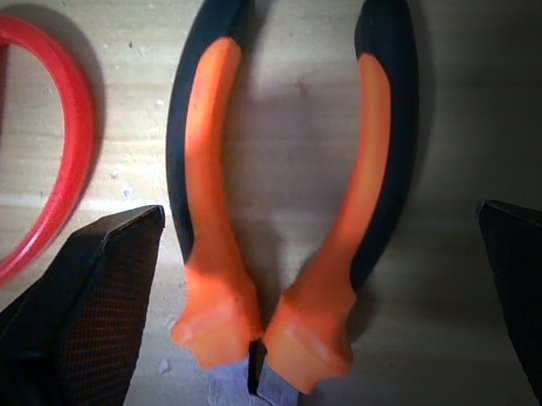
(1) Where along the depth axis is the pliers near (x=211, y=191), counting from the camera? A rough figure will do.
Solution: Around 4 in
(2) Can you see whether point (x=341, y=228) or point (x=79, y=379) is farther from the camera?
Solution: Point (x=341, y=228)
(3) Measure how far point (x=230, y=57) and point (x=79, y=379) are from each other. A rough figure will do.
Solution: Around 3 in
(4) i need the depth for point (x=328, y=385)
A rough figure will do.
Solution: Around 5 in
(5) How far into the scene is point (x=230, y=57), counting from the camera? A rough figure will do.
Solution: Around 4 in
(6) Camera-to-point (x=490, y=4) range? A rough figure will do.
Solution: Around 4 in
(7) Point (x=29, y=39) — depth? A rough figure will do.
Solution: Around 5 in
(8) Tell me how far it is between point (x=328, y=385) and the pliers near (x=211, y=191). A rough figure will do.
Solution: Around 2 in
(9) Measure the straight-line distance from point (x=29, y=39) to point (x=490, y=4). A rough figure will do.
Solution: Around 5 in
